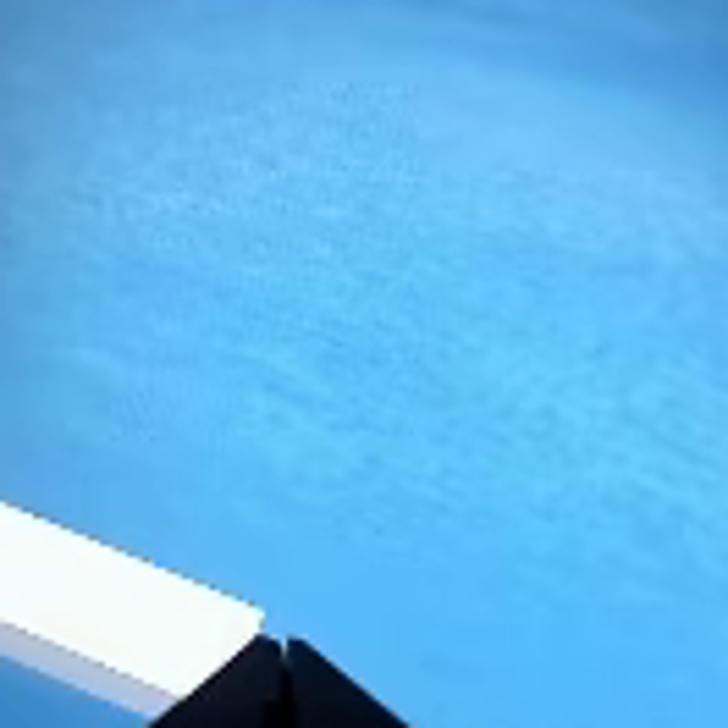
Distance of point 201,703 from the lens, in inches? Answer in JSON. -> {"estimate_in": 5.3}
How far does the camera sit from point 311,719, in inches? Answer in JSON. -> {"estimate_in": 5.2}
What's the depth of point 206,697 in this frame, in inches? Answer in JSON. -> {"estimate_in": 5.4}
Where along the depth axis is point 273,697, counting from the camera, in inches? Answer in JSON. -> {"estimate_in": 5.5}
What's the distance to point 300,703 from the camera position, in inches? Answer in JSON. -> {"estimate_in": 5.4}
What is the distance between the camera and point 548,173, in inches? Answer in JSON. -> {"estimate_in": 14.8}
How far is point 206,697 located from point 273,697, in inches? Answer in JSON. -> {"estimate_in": 0.3}
